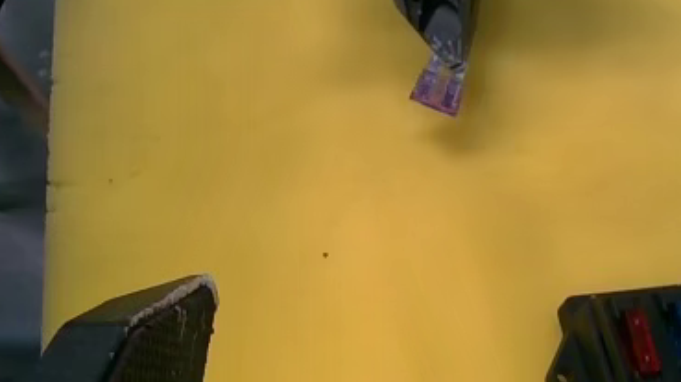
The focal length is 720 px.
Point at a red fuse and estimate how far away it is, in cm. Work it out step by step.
Position in the image: (641, 344)
Endpoints: (630, 311), (649, 375)
Apparent size = sqrt((649 - 630)**2 + (375 - 311)**2) = 67 px
Real size ~ 1.8 cm
Depth = focal length * real size / apparent size = 720 * 1.8 / 67 = 19.3 cm
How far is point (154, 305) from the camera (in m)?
0.08
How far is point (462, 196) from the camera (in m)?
0.26
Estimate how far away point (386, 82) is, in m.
0.28
